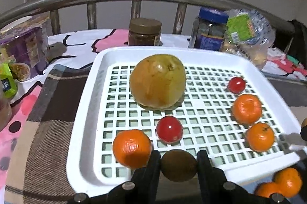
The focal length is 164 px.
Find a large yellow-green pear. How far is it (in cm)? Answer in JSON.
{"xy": [158, 80], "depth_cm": 17.0}
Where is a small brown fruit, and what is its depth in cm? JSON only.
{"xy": [178, 169], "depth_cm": 10.4}
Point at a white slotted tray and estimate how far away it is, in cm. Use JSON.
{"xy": [84, 116], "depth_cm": 15.8}
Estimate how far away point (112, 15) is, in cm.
120.1
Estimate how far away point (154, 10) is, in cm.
125.5
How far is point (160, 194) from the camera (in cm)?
11.9
